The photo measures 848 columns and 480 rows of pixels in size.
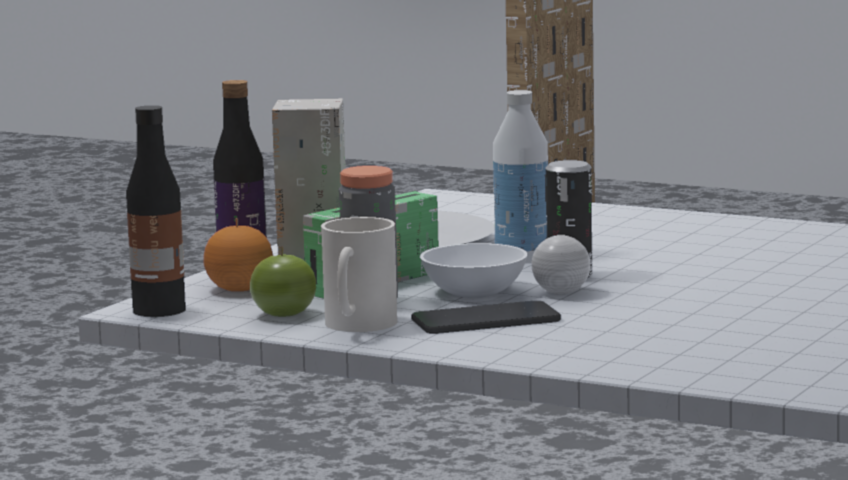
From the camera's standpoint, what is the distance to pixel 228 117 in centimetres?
274.3

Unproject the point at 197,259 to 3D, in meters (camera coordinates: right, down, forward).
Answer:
(-0.630, 0.054, 6.499)

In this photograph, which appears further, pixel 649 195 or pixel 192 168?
pixel 192 168

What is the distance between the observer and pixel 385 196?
2.589m

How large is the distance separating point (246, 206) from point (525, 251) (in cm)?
33.8

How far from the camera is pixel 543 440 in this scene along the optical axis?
4.784 metres

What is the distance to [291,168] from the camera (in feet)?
8.912

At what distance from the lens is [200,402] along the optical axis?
5120 mm

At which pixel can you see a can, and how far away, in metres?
[570,202], 2.688 metres

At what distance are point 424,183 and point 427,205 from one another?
15.560 ft

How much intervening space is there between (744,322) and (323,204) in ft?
1.725

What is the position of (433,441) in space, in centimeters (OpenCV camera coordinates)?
(2.0, 41.4, 479.7)

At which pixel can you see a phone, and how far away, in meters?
[485, 317], 2.525 meters

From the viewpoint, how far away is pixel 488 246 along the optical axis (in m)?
2.717

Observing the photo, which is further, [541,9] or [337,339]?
[541,9]

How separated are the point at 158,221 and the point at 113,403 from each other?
2612mm

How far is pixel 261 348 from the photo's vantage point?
2491 mm

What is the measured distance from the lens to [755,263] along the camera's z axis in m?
2.775

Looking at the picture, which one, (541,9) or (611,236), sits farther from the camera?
(541,9)
